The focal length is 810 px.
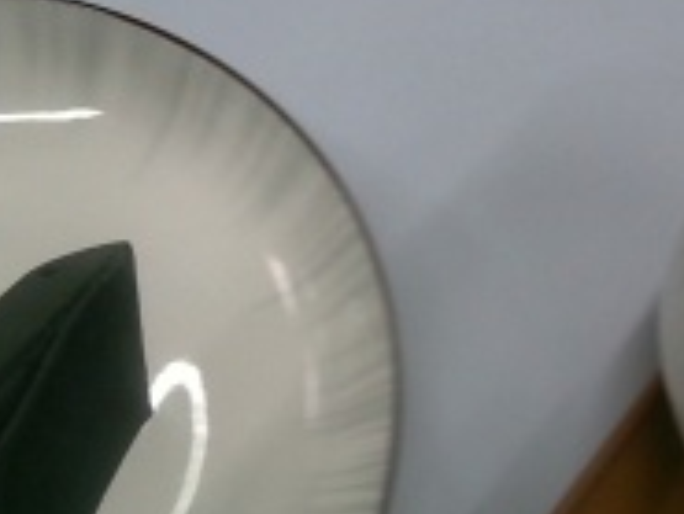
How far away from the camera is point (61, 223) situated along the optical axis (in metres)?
0.190

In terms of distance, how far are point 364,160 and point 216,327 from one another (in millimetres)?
66

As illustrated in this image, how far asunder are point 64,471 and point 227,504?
85mm

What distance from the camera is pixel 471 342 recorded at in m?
0.193

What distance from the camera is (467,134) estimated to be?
8.87 inches

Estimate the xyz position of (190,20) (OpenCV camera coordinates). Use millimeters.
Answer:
(-43, -68, 230)

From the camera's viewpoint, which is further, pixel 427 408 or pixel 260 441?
pixel 427 408

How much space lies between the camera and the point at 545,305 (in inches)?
7.91

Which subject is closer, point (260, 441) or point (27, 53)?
point (260, 441)

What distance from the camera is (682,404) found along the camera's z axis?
0.146 meters

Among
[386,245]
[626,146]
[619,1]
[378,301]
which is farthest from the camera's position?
[619,1]

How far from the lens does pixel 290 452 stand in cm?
15.8

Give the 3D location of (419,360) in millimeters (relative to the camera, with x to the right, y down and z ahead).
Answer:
(18, 24, 188)

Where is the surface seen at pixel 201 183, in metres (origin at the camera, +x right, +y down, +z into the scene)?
(-0.033, -0.017, 0.189)

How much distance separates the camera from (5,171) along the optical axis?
19.4 centimetres

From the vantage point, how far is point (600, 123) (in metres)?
0.236

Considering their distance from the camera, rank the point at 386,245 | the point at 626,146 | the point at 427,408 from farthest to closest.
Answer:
the point at 626,146 > the point at 386,245 > the point at 427,408

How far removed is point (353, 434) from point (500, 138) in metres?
0.110

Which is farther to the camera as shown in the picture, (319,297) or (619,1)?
(619,1)

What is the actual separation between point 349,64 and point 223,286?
0.086 m

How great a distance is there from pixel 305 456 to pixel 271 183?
2.35 inches

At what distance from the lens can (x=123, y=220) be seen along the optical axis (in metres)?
0.192

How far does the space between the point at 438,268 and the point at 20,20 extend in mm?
114
